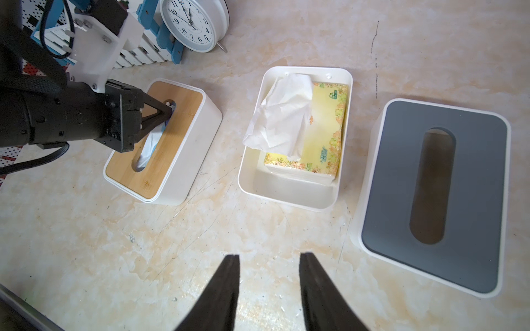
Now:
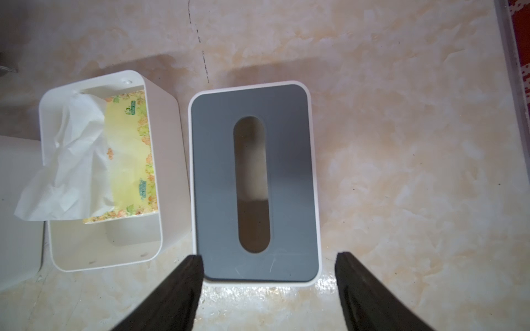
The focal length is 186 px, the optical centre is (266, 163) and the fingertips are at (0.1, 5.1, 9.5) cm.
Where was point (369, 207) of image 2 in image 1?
out of view
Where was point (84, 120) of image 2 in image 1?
[294, 92]
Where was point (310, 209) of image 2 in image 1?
[495, 222]
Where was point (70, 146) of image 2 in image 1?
[281, 106]
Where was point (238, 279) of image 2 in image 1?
[399, 260]
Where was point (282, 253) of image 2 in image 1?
[453, 254]
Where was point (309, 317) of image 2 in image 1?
out of view
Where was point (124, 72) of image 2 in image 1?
[334, 69]
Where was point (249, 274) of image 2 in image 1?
[413, 260]
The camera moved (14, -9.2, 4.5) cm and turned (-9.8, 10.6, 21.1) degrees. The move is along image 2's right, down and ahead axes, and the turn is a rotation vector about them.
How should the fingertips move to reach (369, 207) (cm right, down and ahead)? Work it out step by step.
In image 1: out of view, so can't triangulate
Estimated depth ≈ 21.4 cm
Right of the camera ≈ 11.9 cm
Down from the camera ≈ 4.8 cm
From the fingertips = (right, down, depth) − fingertips = (11.9, 4.8, 21.4) − (0.1, 5.1, 9.5) = (11.8, -0.3, 11.9) cm
Between the fingers? no
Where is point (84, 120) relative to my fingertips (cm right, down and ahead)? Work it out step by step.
In image 1: (294, 92)
Lens distortion: small
With the camera's turn undone = (294, 92) rotated by (9.8, -10.6, -21.1) degrees = (225, 54)
Disparity in x = 225 − 84 = 141 px
Pixels from centre = 225 − 266 = -41 px
Depth = (focal length × move right − pixels from centre × move ahead) ÷ disparity = (186 × 14 − (-41) × 4.5) ÷ 141 = (2604 − (-184.5)) ÷ 141 = 2788.5 ÷ 141 = 19.8 cm
Right of the camera ≈ -19.4 cm
Down from the camera ≈ -4.2 cm
From the fingertips = (right, down, depth) − fingertips = (-19.4, -4.2, 19.8) − (0.1, 5.1, 9.5) = (-19.5, -9.3, 10.3) cm
Between the fingers? no
